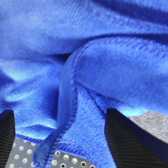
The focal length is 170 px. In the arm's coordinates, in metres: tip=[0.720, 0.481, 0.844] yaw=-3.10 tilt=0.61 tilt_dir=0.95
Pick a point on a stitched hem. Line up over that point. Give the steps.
Stitched hem: pixel (67, 101)
Spot straight below the gripper: (59, 121)
Error right in the picture ≈ 0.004 m
Error up in the picture ≈ 0.025 m
Picture right, in the arm's axes = (cos(yaw), sin(yaw)) = (cos(-3.10), sin(-3.10)) = (-0.999, -0.042)
Picture up, in the arm's axes = (-sin(yaw), cos(yaw)) = (0.042, -0.999)
Move = error right * picture right + error up * picture up = 0.004 * (-0.999, -0.042) + 0.025 * (0.042, -0.999) = (-0.003, -0.025) m
Goal = tip + move = (0.720, 0.481) + (-0.003, -0.025) = (0.717, 0.456) m
Distance to move = sqrt((-0.003)^2 + (-0.025)^2) = 0.025 m
Lined up before the move (within 0.02 m)? 0.025 >= 0.02, so no
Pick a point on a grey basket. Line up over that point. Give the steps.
Grey basket: pixel (74, 158)
Spot straight below the gripper: (59, 121)
Error right in the picture ≈ 0.016 m
Error up in the picture ≈ -0.096 m
Picture right, in the arm's axes = (cos(yaw), sin(yaw)) = (cos(-3.10), sin(-3.10)) = (-0.999, -0.042)
Picture up, in the arm's axes = (-sin(yaw), cos(yaw)) = (0.042, -0.999)
Move = error right * picture right + error up * picture up = 0.016 * (-0.999, -0.042) + (-0.096) * (0.042, -0.999) = (-0.020, 0.095) m
Goal = tip + move = (0.720, 0.481) + (-0.020, 0.095) = (0.700, 0.576) m
Distance to move = sqrt((-0.020)^2 + 0.095^2) = 0.097 m
Lined up before the move (within 0.02 m)? 0.097 >= 0.02, so no
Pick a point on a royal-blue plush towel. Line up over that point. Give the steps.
Royal-blue plush towel: pixel (53, 52)
Spot straight below the gripper: (59, 121)
Error right in the picture ≈ -0.013 m
Error up in the picture ≈ 0.042 m
Picture right, in the arm's axes = (cos(yaw), sin(yaw)) = (cos(-3.10), sin(-3.10)) = (-0.999, -0.042)
Picture up, in the arm's axes = (-sin(yaw), cos(yaw)) = (0.042, -0.999)
Move = error right * picture right + error up * picture up = -0.013 * (-0.999, -0.042) + 0.042 * (0.042, -0.999) = (0.015, -0.041) m
Goal = tip + move = (0.720, 0.481) + (0.015, -0.041) = (0.735, 0.440) m
Distance to move = sqrt(0.015^2 + (-0.041)^2) = 0.044 m
Lined up before the move (within 0.02 m)? 0.044 >= 0.02, so no
